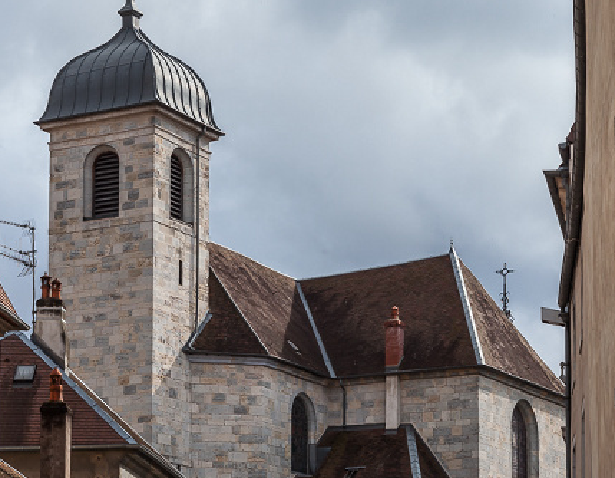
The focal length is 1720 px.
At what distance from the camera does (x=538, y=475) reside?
57114 millimetres

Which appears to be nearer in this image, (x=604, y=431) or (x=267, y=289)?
(x=604, y=431)

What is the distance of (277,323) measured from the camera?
186ft

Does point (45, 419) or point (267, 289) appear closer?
point (45, 419)

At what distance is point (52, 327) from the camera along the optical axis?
1312 inches

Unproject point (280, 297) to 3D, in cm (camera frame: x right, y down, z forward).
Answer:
(-94, 203, 5932)

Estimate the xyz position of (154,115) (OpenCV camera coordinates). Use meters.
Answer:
(-4.67, -3.75, 52.35)

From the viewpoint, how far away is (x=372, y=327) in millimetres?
58649

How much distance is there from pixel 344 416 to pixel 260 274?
597cm

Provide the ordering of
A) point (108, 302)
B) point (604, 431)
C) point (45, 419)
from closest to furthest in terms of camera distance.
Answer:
point (604, 431) < point (45, 419) < point (108, 302)

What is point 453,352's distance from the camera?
5592 centimetres

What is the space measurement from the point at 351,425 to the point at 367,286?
22.0 feet

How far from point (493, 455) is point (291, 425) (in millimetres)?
6535

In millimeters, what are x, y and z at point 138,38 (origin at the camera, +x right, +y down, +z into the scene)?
(-5426, -6437, 55188)

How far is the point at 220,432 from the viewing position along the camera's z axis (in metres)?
52.3

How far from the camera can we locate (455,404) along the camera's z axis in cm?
5490

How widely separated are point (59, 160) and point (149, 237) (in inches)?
174

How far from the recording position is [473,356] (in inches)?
2181

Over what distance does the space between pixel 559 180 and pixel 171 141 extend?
2737cm

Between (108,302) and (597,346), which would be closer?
(597,346)

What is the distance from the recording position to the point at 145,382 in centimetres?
5084

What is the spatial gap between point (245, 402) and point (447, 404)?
676 cm

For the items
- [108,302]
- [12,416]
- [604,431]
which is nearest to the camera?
[604,431]
